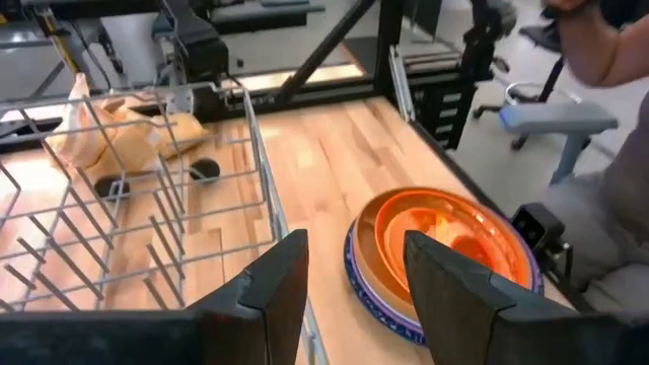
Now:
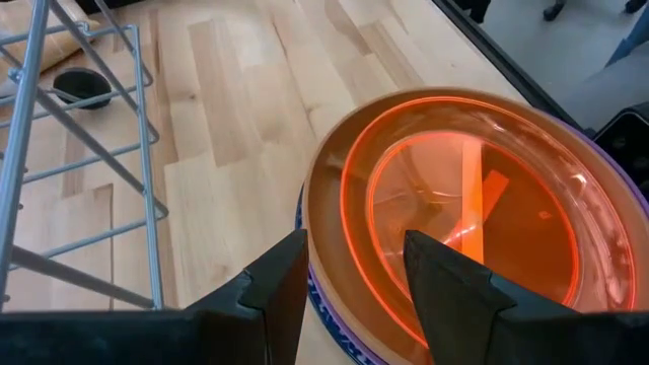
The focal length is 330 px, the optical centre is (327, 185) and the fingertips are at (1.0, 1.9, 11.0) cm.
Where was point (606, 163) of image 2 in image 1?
[513, 233]
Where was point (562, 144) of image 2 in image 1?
[489, 220]
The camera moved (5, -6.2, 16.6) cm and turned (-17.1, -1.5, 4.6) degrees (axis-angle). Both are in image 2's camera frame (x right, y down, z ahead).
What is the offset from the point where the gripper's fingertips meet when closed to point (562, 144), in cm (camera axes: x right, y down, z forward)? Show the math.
In image 1: (489, 220)
Lens distortion: small
Without the rotation = (489, 220) rotated by (17.1, 1.5, -4.6) degrees = (501, 106)
Disparity in x = 501 − 562 = -61 px
Pixels from centre = 501 − 327 = 174 px
Depth = (focal length × move right − pixels from centre × move ahead) / disparity = (330 × 5 − 174 × 16.6) / (-61) = (1650 − 2888.4) / (-61) = -1238.4 / (-61) = 20.3 cm
Right of the camera ≈ 14.7 cm
Down from the camera ≈ -2.6 cm
From the fingertips = (right, down, depth) − fingertips = (14.7, -2.6, 20.3) − (1.0, 1.9, 11.0) = (13.7, -4.5, 9.3) cm
Between the fingers? no
